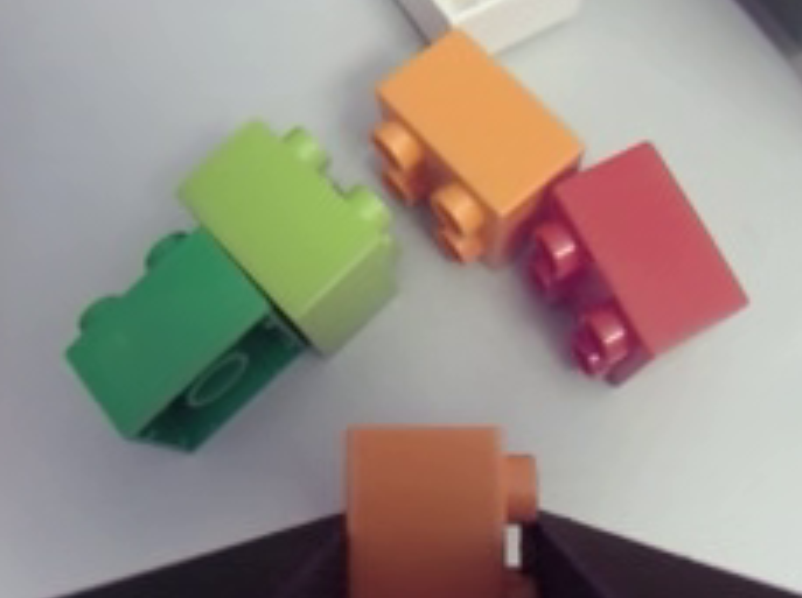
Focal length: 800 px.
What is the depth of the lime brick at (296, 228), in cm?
12.6
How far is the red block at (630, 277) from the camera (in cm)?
12.5
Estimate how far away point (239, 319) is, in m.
0.120
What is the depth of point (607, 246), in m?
0.122
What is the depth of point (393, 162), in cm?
13.6
